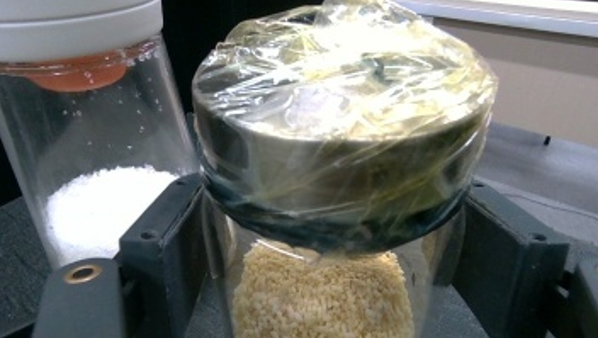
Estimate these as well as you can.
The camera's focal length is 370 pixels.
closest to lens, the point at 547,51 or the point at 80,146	The point at 80,146
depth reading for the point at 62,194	11.6 centimeters
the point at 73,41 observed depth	9.2 centimeters
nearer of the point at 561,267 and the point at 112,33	The point at 561,267
